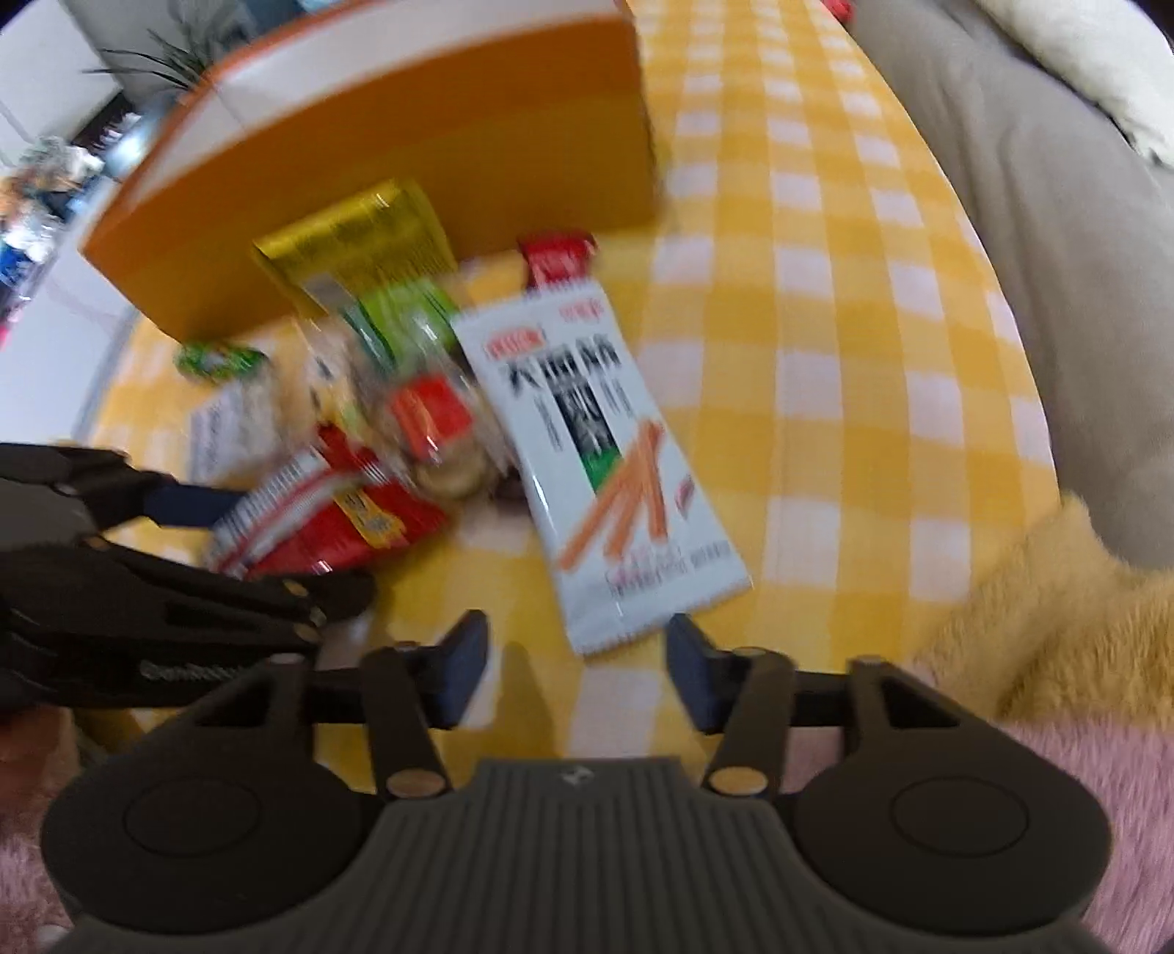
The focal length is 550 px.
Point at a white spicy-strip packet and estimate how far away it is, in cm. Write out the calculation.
Pixel: (637, 548)
Edges: (524, 485), (667, 432)
Span in the image = sqrt((667 - 524)**2 + (485 - 432)**2) = 153 px
Actual span ~ 5.3 cm
Distance = focal length * actual span / span in the image = 550 * 5.3 / 153 = 19.1 cm
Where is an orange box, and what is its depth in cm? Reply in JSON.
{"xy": [511, 107], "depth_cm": 17.6}
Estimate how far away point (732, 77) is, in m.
0.290
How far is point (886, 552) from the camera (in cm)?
17.5
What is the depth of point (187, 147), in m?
0.246
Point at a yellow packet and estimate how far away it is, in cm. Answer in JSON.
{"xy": [381, 236], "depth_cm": 21.1}
